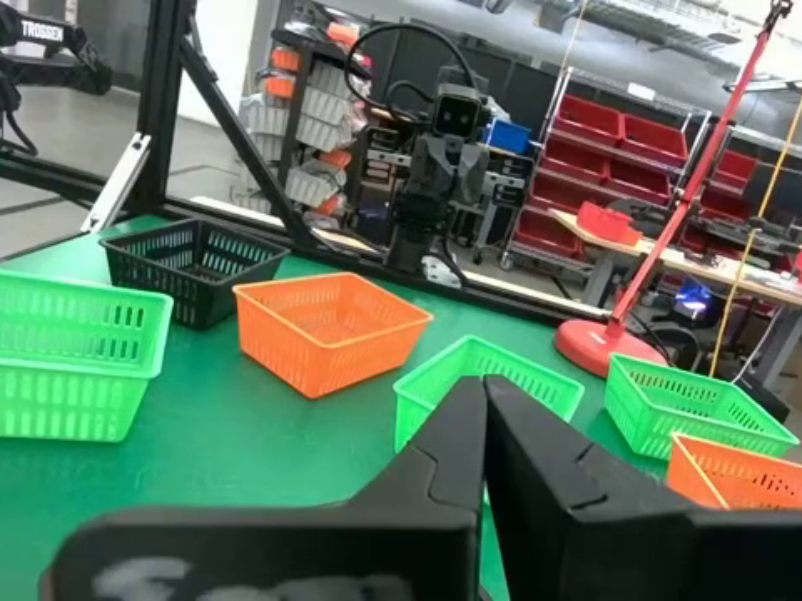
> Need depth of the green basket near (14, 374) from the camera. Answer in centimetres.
Around 27.0 centimetres.
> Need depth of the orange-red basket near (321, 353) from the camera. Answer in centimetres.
Around 39.6 centimetres.
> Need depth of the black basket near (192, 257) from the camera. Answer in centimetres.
Around 57.2 centimetres.
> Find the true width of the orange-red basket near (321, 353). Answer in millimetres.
Looks like 162 millimetres.
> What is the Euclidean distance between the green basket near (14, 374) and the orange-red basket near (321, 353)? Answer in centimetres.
18.2 centimetres or so.
